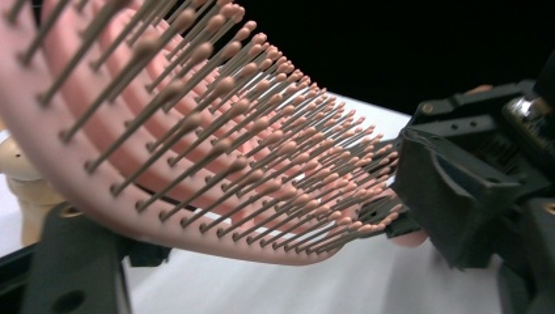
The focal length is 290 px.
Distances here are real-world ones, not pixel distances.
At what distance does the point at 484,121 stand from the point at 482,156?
19mm

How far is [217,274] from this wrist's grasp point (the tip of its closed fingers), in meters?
0.131

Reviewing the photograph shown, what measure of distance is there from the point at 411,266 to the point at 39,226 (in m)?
0.257

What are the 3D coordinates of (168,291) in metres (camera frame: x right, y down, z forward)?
(-0.072, 0.088, 0.186)

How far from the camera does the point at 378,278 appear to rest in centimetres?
21.3

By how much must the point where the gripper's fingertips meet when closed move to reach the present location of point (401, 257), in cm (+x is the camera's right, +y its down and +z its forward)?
(9.1, 8.0, 11.9)

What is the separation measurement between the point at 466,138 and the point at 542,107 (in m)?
0.037

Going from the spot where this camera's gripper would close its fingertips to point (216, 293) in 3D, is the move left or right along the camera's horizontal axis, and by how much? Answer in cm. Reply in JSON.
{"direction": "left", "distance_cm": 5.0}

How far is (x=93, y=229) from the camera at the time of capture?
0.197ft

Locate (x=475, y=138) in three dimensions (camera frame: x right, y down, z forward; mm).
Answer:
(104, -10, 147)

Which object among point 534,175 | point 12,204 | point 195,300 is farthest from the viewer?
point 12,204

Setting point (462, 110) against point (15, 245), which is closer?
point (462, 110)

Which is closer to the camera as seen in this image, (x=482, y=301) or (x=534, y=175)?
(x=534, y=175)

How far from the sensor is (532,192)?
120 millimetres

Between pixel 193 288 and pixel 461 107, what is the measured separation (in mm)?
199

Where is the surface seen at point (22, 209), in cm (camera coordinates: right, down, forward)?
(-14.8, 3.1, 16.4)

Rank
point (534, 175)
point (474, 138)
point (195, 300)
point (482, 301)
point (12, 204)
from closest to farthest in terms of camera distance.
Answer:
point (534, 175)
point (474, 138)
point (195, 300)
point (482, 301)
point (12, 204)

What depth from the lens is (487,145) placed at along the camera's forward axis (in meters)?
0.149

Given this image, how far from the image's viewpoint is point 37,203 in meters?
0.156

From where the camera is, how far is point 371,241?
24.2cm

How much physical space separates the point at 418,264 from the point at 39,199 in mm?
262

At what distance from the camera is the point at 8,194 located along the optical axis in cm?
24.1

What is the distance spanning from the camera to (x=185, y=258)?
0.684 feet

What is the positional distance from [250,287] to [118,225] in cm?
15.7

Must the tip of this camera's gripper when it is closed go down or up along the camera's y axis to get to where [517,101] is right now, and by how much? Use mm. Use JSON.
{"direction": "up", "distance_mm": 32}

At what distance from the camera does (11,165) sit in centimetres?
13.5

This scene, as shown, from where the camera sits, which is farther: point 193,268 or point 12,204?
point 12,204
